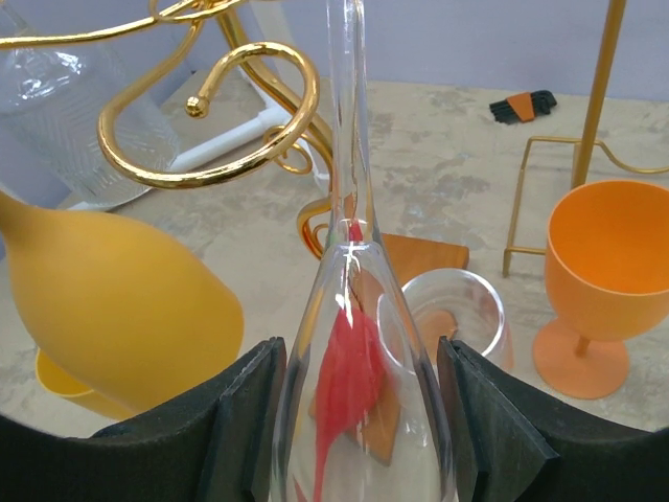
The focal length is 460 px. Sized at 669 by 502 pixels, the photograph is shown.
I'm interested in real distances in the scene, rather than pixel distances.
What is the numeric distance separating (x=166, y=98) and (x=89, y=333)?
0.733m

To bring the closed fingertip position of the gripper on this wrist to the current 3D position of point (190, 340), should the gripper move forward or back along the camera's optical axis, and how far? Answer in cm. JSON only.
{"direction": "forward", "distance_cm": 6.9}

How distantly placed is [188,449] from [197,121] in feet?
2.455

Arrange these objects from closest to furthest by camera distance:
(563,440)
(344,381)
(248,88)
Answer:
(563,440), (344,381), (248,88)

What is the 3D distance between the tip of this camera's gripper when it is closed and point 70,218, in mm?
129

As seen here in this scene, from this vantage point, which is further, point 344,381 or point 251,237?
point 251,237

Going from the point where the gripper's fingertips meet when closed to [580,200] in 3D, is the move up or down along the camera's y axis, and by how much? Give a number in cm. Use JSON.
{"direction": "up", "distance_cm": 5.9}

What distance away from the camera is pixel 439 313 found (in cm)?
24.2

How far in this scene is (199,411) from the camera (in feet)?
0.276

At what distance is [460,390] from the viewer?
0.111 metres

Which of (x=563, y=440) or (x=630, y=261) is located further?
(x=630, y=261)

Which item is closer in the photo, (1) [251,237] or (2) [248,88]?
(1) [251,237]

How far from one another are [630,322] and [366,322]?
0.207 metres

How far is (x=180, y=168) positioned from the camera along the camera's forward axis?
0.640 metres

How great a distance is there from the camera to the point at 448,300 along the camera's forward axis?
23.9cm

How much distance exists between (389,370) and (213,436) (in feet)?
0.159

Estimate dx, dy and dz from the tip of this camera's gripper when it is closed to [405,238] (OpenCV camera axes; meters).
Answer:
(0.063, -0.041, 0.317)

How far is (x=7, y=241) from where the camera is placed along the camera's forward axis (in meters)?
0.177

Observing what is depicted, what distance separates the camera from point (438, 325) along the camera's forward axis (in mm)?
243

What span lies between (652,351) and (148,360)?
0.372 meters

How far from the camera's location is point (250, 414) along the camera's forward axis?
101 mm

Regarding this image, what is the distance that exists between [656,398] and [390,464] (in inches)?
12.81

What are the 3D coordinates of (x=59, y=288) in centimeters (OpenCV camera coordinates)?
(-10.6, 1.4, 18.2)

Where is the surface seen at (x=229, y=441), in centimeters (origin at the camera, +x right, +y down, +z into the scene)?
(-2.0, 3.6, 8.6)

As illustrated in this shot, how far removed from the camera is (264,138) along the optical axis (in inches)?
25.95

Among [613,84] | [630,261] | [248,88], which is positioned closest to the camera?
[630,261]

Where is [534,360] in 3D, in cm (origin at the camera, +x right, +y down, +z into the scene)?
(16.9, 9.2, 36.9)
